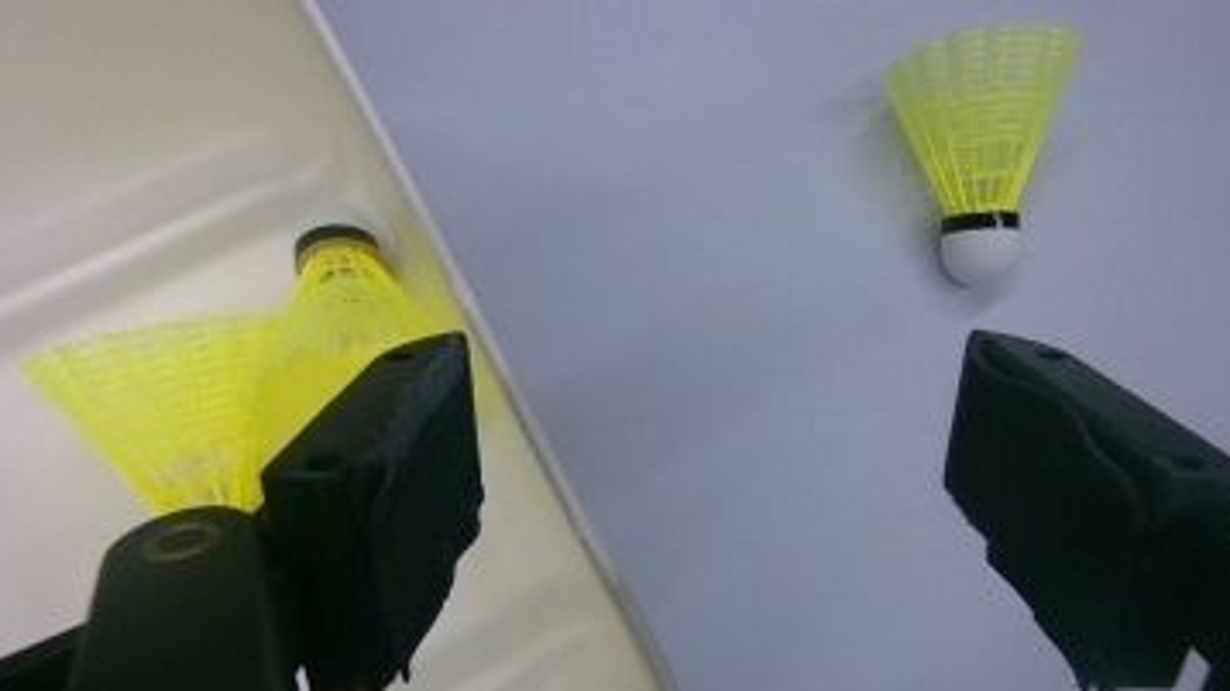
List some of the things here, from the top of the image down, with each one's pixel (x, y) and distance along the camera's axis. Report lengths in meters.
- yellow shuttlecock: [974, 108], 0.246 m
- yellow shuttlecock: [341, 311], 0.217 m
- yellow shuttlecock: [166, 403], 0.195 m

